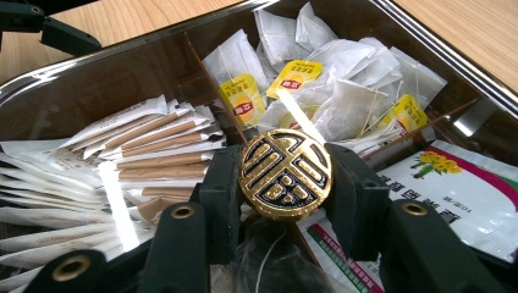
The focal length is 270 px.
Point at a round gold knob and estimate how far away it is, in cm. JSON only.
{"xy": [285, 172], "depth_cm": 8.8}
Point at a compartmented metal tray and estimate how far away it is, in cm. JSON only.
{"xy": [121, 67], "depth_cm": 16.4}
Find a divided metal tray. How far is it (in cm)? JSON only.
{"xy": [426, 47], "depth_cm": 15.6}
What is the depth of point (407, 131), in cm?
16.3
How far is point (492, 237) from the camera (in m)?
0.105
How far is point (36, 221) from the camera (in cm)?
11.9
